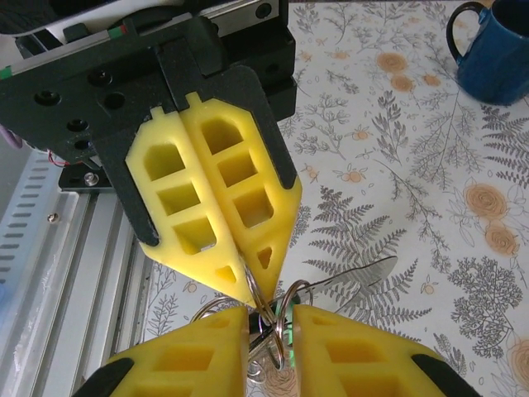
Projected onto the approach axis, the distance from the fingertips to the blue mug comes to thirty centimetres.
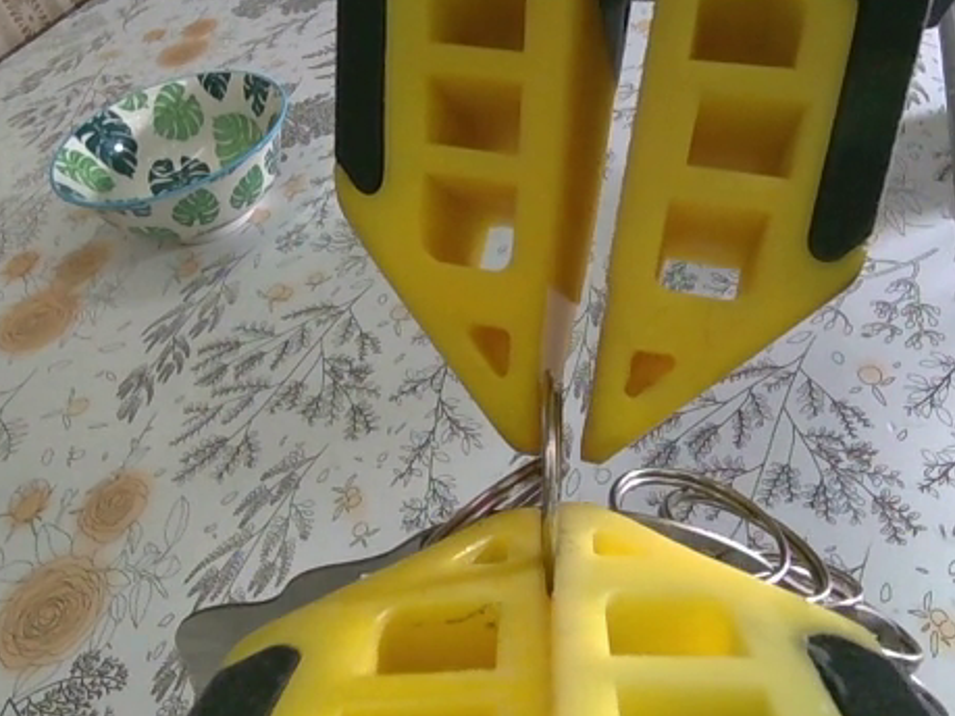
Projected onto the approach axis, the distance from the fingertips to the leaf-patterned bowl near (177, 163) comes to thirty-seven centimetres.
